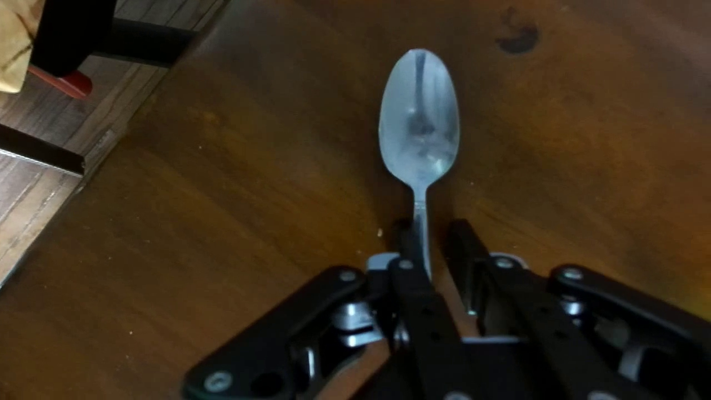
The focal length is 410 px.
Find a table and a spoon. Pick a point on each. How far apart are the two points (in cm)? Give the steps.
Table: pixel (250, 195), depth ≈ 17.6 cm
Spoon: pixel (420, 119), depth ≈ 16.5 cm
Gap in the image plane ≈ 7.8 cm
Depth gap = 17.6 − 16.5 = 1.1 cm
Straight-line distance = √(gap in the image plane² + depth gap²) = √(7.8² + 1.1²) = 7.9 cm
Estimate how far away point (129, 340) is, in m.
0.17
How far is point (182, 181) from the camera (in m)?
0.18
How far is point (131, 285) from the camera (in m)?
0.17
